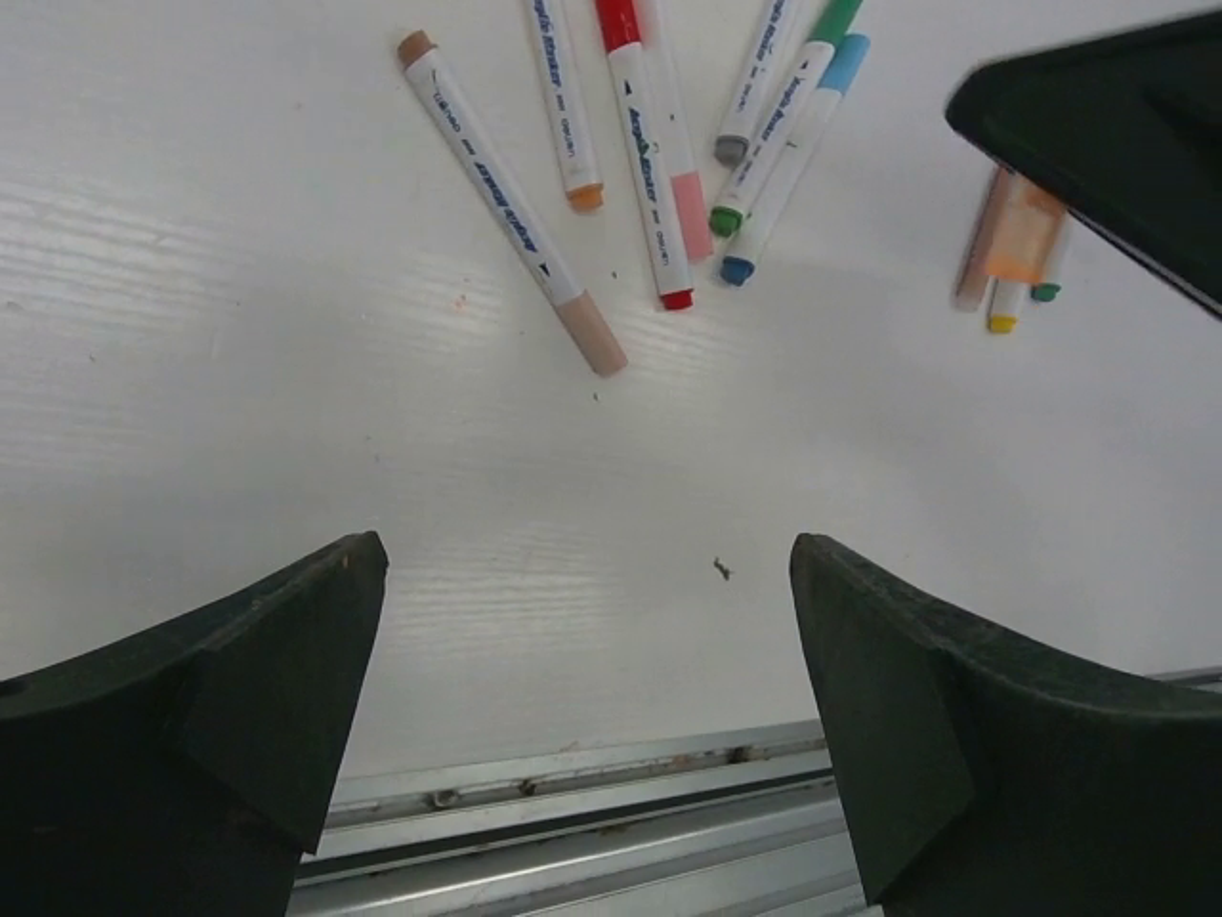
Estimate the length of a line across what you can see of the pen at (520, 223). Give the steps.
Actual size ~ 12.3 cm
Endpoints: (407, 39), (613, 374)
Size in the image = sqrt((613 - 407)**2 + (374 - 39)**2) = 393 px
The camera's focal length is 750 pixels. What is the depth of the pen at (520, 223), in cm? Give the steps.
Depth = focal length * actual size / size in the image = 750 * 12.3 / 393 = 23.5 cm
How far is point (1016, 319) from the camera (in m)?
0.375
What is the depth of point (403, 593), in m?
0.244
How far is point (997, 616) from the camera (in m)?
0.410
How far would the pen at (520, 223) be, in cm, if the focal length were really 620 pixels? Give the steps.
Depth = focal length * actual size / size in the image = 620 * 12.3 / 393 = 19.4 cm
